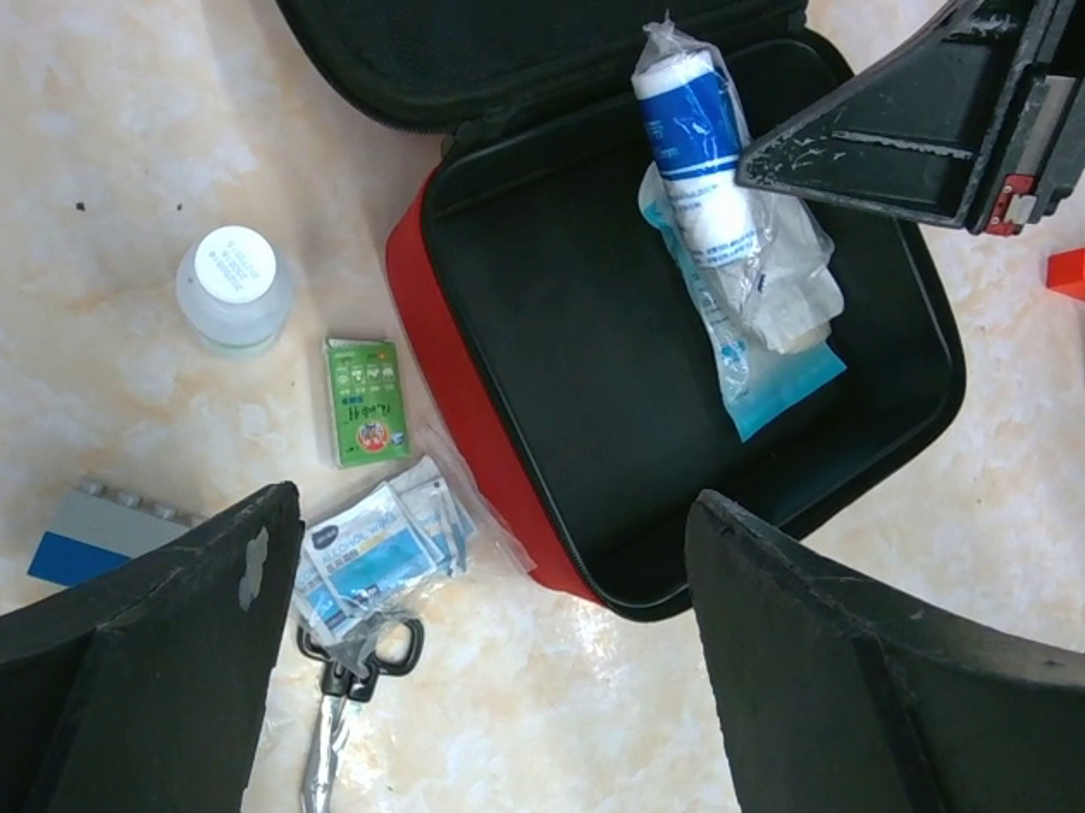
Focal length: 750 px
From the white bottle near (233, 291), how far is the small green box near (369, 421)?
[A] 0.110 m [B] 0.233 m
[A]
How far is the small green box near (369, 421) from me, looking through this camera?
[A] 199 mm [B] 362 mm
[B]
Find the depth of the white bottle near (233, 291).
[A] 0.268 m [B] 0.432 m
[A]
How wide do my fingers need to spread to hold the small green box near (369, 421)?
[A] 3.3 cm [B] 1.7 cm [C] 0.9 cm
[A]
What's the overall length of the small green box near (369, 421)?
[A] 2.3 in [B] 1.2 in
[A]
